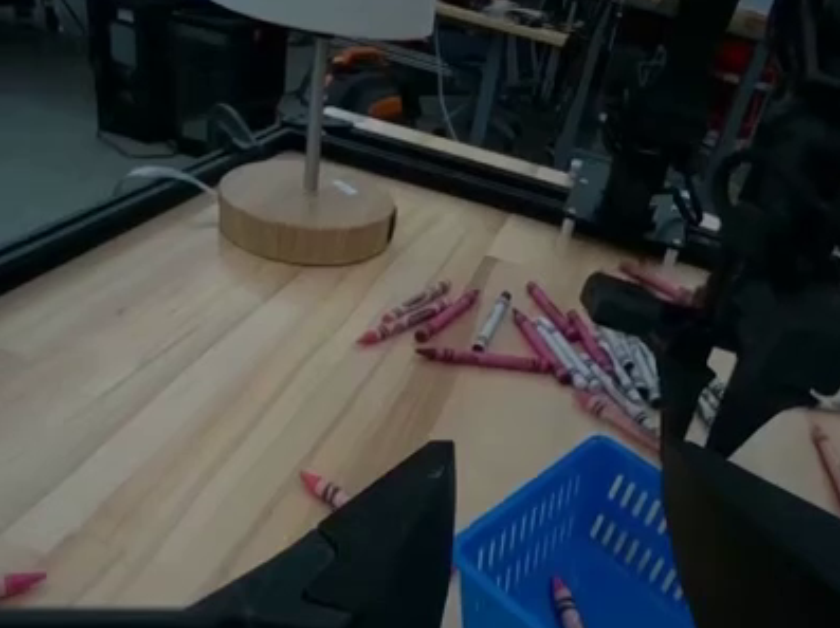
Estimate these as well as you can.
**Relative to my fingertips, how far to the side is the pink crayon at (434, 326) (cm)? Round it. Tell me briefly.**
Something like 6 cm to the left.

**Where is the blue basket at (576, 529) left-right relative to the gripper fingers, and how far (cm)? Round it. Tell me briefly.**
My estimate is 2 cm to the right.

**you need to point at the blue basket at (576, 529) - up or down in your camera picture? Tell me briefly.**
Direction: down.

